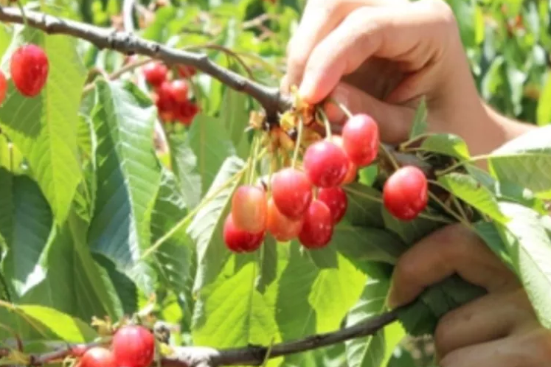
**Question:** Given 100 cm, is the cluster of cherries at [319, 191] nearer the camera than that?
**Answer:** Yes

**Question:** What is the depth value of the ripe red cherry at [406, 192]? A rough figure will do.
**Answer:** Roughly 64 cm

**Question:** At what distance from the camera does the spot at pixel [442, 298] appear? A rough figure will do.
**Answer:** Roughly 69 cm

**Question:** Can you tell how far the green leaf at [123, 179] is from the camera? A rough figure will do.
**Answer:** Roughly 70 cm

